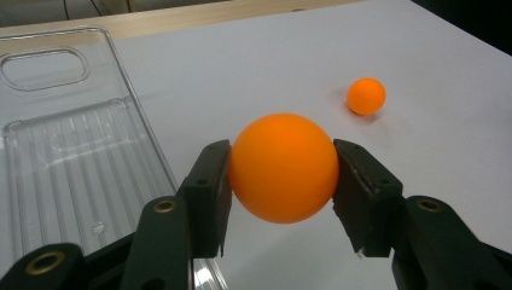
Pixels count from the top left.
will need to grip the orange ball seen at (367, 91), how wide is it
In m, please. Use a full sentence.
A gripper closing on the orange ball seen at (367, 91) needs an opening of about 0.038 m.
